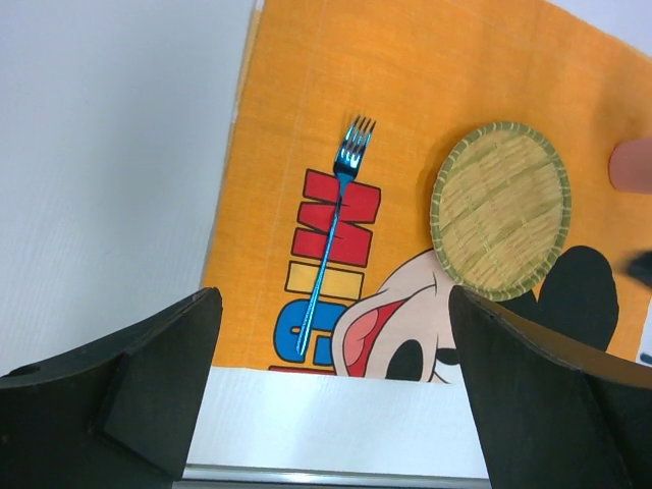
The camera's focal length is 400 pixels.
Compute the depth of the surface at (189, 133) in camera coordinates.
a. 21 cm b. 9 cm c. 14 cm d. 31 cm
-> d
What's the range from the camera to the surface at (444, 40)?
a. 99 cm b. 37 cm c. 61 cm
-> b
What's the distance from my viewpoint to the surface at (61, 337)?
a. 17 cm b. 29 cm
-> b
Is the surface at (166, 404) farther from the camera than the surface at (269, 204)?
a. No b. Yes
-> a
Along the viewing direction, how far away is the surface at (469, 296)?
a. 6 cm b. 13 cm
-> b
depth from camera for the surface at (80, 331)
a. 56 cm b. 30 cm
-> b
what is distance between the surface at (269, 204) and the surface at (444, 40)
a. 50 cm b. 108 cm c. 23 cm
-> c
